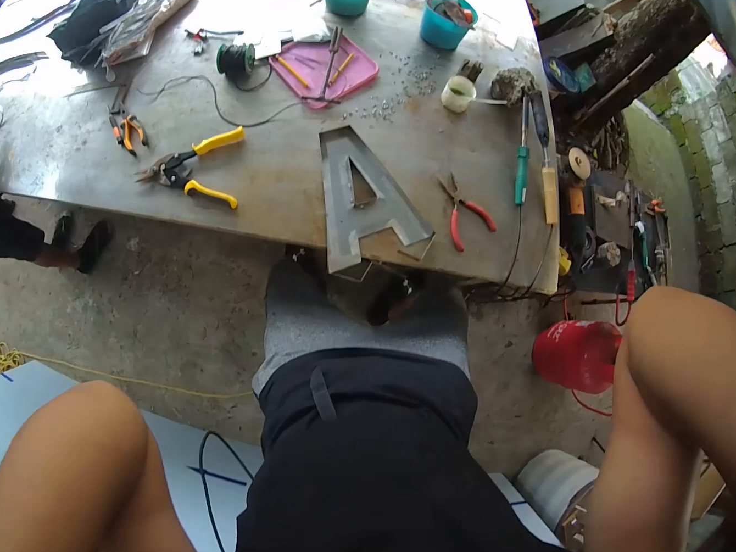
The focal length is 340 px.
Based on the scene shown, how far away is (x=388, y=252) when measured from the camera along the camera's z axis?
0.61m

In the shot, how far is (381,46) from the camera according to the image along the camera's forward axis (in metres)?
0.65

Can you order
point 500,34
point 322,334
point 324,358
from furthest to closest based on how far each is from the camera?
point 500,34
point 322,334
point 324,358

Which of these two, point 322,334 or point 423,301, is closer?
point 322,334

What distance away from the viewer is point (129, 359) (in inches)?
45.83

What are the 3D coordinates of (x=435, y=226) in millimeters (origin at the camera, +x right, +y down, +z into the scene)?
(130, -92, 631)

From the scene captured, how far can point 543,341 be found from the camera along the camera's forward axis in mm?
1388

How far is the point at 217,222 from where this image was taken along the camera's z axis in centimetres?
57.0

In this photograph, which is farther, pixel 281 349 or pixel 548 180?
pixel 548 180

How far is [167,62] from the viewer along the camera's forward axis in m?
0.57

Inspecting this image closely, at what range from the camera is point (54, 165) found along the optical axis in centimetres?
50.8

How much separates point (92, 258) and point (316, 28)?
1338 millimetres

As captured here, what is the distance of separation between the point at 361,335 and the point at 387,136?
39.6 cm

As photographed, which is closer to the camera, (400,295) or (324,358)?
(324,358)

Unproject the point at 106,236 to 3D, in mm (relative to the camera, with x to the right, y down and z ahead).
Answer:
(-1154, -162, 1163)

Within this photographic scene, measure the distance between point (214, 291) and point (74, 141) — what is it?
833 millimetres

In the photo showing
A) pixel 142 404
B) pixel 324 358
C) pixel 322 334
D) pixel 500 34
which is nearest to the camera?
pixel 324 358

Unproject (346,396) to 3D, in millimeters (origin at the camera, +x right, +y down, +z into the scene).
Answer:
(-28, 179, 478)

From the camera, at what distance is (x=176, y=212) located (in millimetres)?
557

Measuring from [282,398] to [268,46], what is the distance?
2.361 feet

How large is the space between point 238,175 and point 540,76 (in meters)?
0.81

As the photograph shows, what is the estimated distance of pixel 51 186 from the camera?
0.50m

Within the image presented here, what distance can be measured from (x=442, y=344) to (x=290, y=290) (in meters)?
0.35
